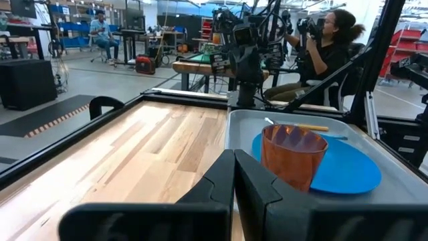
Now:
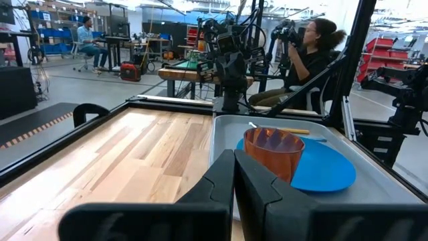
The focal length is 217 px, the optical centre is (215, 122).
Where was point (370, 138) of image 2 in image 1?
[395, 137]
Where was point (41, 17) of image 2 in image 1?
[60, 11]
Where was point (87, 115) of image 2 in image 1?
[102, 108]
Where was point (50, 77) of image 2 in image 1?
[69, 69]
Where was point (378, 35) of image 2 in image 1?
[404, 26]
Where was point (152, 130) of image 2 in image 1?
[166, 124]
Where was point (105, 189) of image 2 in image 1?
[119, 183]
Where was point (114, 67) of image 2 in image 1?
[129, 60]
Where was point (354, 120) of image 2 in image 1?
[378, 117]
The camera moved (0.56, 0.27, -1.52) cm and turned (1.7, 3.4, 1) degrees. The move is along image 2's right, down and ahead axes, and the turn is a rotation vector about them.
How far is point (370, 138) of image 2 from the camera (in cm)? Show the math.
Same point in image 1: (395, 137)
Lens distortion: small
With the camera's turn undone = (395, 137) rotated by (-1.7, -3.4, -1) degrees = (375, 140)
Shift in x = 375 − 370 = 5 px, too small to triangulate
Estimated depth ≈ 74.6 cm
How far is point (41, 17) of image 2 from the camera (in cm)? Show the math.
Same point in image 1: (60, 11)
Lens distortion: small
With the camera's turn undone = (60, 11) rotated by (-1.7, -3.4, -1) degrees = (40, 17)
Shift in x = 40 − 41 = -1 px, too small to triangulate
Estimated depth ≈ 425.8 cm
